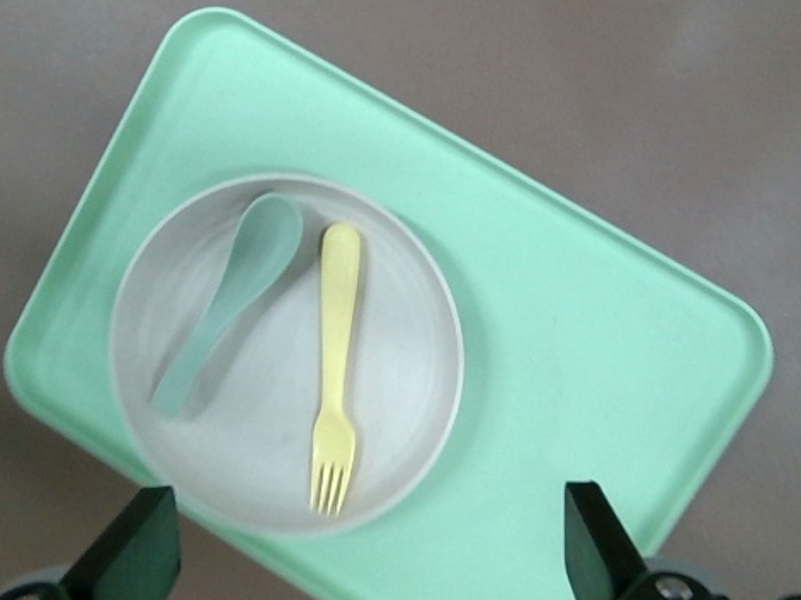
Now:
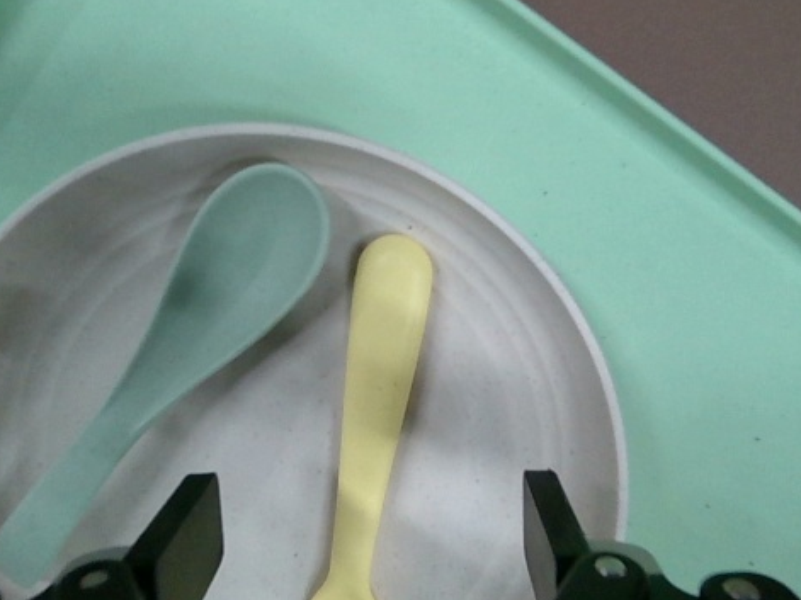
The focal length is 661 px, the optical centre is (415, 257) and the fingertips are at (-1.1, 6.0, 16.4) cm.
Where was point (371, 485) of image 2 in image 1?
[339, 358]
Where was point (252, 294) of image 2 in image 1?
[269, 262]
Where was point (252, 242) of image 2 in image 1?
[267, 235]
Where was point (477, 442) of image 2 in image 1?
[393, 330]
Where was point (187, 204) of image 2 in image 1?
[235, 217]
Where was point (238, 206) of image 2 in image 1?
[258, 217]
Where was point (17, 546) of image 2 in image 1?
[165, 398]
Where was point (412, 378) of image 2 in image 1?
[354, 299]
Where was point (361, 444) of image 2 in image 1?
[331, 334]
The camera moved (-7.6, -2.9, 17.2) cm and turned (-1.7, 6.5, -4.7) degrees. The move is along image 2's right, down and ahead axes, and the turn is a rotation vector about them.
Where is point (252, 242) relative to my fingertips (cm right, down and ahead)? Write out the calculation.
Match in image 1: (267, 235)
Lens distortion: small
Without the rotation = (267, 235) rotated by (1.7, -6.5, 4.7) degrees = (189, 199)
Disparity in x = 189 - 252 = -63 px
Pixels from centre = 189 - 415 = -226 px
Depth = (focal length × move right - pixels from centre × move ahead) / disparity = (661 × (-7.6) - (-226) × 17.2) / (-63) = (-5023.6 - (-3887.2)) / (-63) = -1136.4 / (-63) = 18.0 cm
Right of the camera = (x - centre x) × depth / focal length = (252 - 415) × 18.0 / 661 = -4.4 cm
Down from the camera = (y - centre y) × depth / focal length = (242 - 257) × 18.0 / 661 = -0.4 cm
Offset = (right, down, depth) - fingertips = (-4.4, -0.4, 18.0) - (-1.1, 6.0, 16.4) = (-3.3, -6.4, 1.6) cm
Between the fingers? no
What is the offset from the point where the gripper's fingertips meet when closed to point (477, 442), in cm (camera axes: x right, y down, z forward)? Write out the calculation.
Match in image 1: (393, 330)
Lens distortion: small
Without the rotation = (393, 330) rotated by (1.7, -6.5, 4.7) degrees = (312, 306)
Disparity in x = 312 - 477 = -165 px
Pixels from centre = 312 - 415 = -103 px
Depth = (focal length × move right - pixels from centre × move ahead) / disparity = (661 × (-7.6) - (-103) × 17.2) / (-165) = (-5023.6 - (-1771.6)) / (-165) = -3252 / (-165) = 19.7 cm
Right of the camera = (x - centre x) × depth / focal length = (477 - 415) × 19.7 / 661 = 1.8 cm
Down from the camera = (y - centre y) × depth / focal length = (442 - 257) × 19.7 / 661 = 5.5 cm
Offset = (right, down, depth) - fingertips = (1.8, 5.5, 19.7) - (-1.1, 6.0, 16.4) = (2.9, -0.5, 3.3) cm
Between the fingers? no
